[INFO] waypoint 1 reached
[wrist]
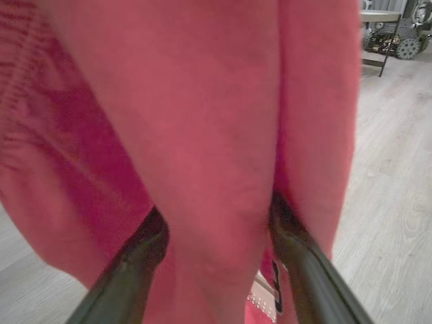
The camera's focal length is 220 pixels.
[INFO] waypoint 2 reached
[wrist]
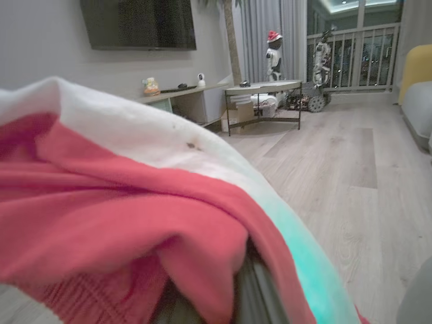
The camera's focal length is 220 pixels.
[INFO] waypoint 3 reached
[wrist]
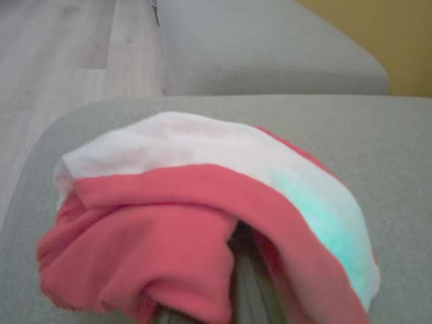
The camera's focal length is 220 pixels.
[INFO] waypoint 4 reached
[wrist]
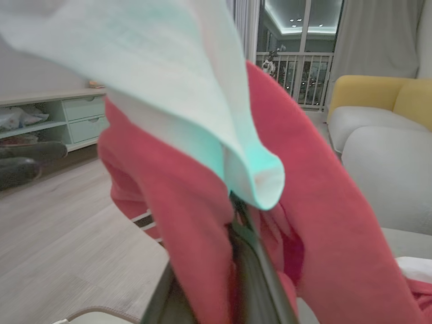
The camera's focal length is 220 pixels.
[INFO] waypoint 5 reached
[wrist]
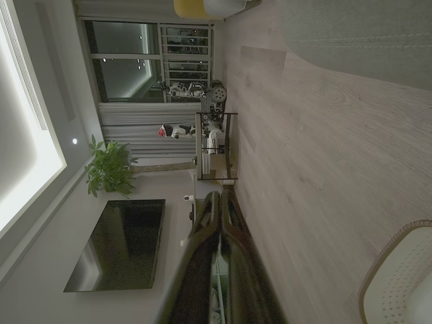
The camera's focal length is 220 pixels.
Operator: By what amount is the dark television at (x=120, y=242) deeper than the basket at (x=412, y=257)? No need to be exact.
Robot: around 186 cm
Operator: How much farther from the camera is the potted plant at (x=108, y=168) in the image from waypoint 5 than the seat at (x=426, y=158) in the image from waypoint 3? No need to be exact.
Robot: 286 cm
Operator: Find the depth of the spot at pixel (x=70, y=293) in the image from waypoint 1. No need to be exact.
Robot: around 57 cm
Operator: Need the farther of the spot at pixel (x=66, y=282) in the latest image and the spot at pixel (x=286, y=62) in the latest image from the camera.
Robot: the spot at pixel (x=66, y=282) in the latest image
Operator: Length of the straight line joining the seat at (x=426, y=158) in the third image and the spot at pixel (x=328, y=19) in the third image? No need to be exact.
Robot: around 74 cm
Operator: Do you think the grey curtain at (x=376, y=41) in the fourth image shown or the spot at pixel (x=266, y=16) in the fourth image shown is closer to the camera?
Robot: the grey curtain at (x=376, y=41) in the fourth image shown
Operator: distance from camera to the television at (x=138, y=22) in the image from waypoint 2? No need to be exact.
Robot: around 180 cm
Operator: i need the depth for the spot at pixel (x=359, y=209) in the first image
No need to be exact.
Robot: around 72 cm
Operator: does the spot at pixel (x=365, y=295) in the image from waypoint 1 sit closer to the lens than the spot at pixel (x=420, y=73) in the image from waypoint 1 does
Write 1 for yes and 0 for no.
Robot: 1
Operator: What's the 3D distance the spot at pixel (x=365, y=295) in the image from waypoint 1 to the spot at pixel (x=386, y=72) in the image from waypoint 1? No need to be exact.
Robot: around 208 cm
